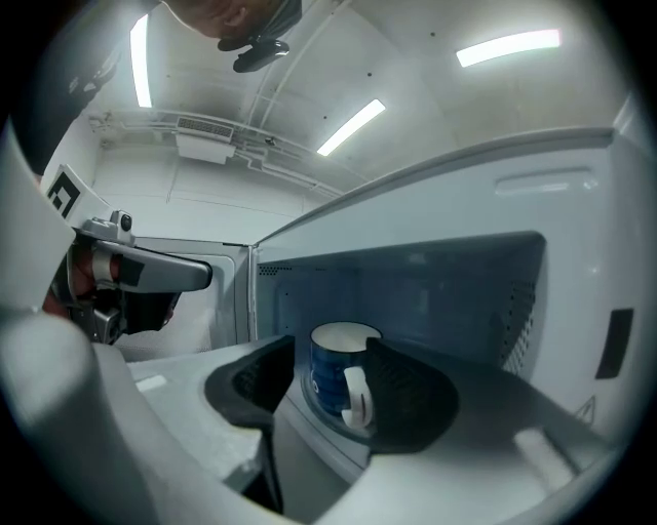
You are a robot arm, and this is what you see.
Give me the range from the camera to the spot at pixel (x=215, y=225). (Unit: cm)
Depth: 246.9 centimeters.
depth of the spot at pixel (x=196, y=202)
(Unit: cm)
About 224.6 centimeters.
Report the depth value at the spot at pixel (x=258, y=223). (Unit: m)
Roughly 2.960 meters from the viewpoint.
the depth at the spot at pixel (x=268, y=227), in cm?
I'd say 309.1 centimeters.
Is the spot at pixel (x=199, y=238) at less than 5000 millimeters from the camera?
Yes
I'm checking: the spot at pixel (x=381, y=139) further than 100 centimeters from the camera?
Yes
